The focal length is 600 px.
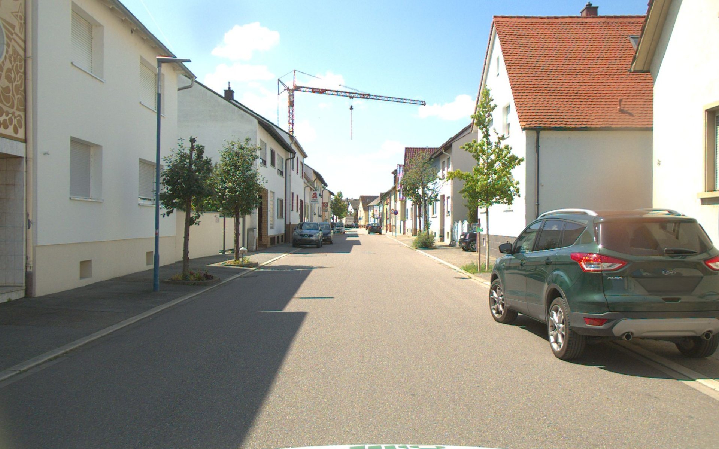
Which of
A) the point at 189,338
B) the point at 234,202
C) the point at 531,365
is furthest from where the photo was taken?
the point at 234,202

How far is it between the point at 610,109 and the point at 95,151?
1739 centimetres

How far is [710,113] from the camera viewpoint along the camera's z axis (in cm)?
1028

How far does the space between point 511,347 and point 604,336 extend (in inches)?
46.8

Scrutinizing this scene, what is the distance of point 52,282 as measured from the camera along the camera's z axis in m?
12.2

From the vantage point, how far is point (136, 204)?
1691 cm

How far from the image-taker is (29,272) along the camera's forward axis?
1149cm

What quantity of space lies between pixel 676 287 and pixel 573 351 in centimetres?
128

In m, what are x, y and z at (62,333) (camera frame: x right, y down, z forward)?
(-4.17, 1.49, 8.34)

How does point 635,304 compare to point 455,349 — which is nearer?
point 635,304

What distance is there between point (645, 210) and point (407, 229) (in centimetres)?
6940

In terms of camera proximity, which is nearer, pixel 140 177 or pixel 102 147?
pixel 102 147

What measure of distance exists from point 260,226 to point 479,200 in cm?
1918

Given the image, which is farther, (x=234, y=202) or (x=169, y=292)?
(x=234, y=202)

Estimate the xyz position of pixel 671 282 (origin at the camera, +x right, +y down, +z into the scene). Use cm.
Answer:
(323, 62, 637)

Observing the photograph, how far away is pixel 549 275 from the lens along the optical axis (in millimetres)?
7376

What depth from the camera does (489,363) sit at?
22.0 ft

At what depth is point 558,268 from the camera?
24.3 feet

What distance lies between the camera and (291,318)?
385 inches

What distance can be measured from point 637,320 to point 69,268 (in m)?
11.3

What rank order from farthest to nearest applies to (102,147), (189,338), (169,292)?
(102,147), (169,292), (189,338)

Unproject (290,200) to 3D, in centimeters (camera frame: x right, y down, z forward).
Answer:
(-545, -143, 4425)

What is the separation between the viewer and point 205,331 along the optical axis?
8737 mm
